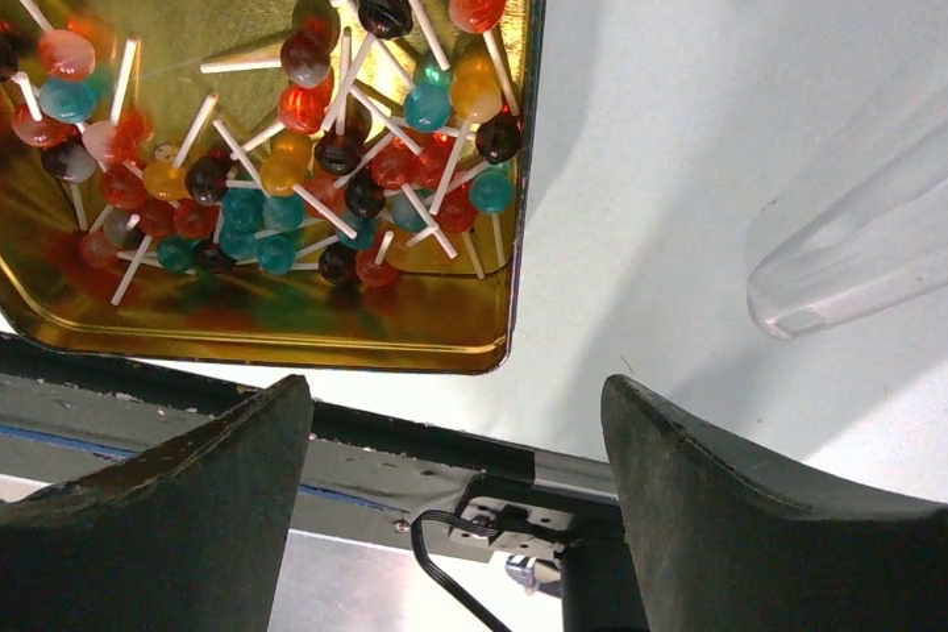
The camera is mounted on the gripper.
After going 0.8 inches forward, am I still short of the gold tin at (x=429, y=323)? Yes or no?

yes

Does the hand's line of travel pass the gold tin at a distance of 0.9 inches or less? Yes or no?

no

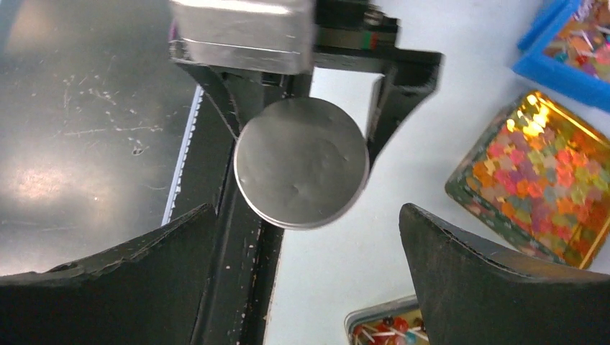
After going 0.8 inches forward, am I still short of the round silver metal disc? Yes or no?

yes

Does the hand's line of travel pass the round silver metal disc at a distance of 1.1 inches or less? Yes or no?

yes

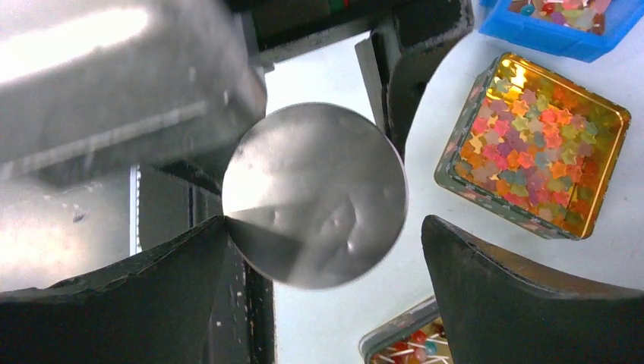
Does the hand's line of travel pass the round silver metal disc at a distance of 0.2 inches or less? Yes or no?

no

